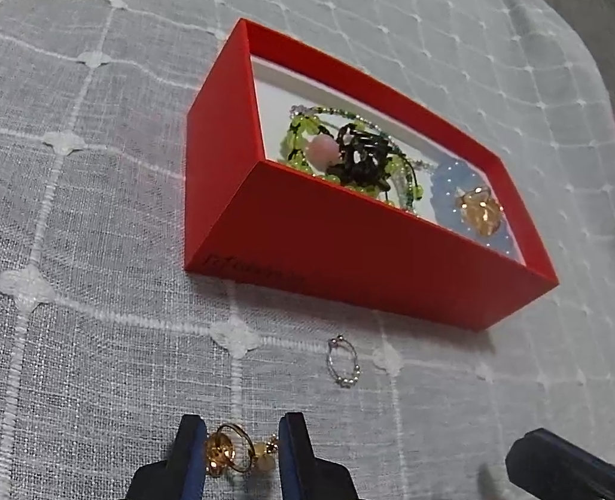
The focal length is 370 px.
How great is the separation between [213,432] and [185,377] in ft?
0.064

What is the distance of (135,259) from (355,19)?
0.435 m

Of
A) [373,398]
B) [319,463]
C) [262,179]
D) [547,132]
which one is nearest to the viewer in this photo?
[319,463]

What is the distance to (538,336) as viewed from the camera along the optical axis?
27.8 cm

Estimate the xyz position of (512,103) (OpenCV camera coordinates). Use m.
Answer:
(0.307, -0.222, 0.575)

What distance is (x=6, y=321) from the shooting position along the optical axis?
0.105 metres

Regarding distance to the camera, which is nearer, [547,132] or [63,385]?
[63,385]

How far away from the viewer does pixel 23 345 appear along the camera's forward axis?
0.342ft

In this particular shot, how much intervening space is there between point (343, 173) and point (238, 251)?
5.1 centimetres

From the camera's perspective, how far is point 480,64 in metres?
0.576

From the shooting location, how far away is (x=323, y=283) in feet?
0.561

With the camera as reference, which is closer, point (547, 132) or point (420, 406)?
point (420, 406)

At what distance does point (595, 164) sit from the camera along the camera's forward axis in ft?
1.753

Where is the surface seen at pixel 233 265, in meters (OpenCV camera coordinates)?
(-0.026, 0.005, 0.153)

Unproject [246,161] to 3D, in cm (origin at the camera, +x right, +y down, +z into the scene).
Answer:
(-1.7, -2.6, 12.3)

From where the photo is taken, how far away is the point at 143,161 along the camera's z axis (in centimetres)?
16.9

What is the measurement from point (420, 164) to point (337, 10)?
0.330 m

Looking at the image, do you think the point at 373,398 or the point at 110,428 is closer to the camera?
the point at 110,428

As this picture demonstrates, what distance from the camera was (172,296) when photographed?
0.142 meters

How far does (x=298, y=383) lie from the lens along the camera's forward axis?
0.152 meters

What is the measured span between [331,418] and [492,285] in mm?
100

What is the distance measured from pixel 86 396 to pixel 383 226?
108 millimetres

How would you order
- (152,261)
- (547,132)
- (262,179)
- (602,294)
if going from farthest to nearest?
(547,132) → (602,294) → (152,261) → (262,179)
